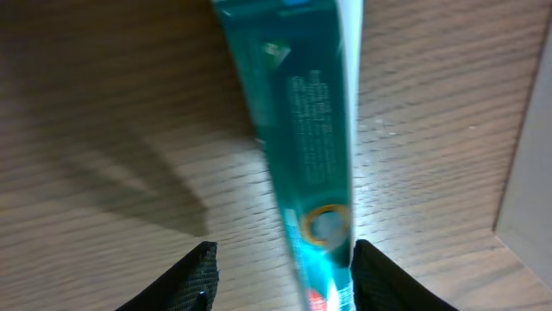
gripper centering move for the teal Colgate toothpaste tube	Right: 0.00 metres, up: 0.07 metres
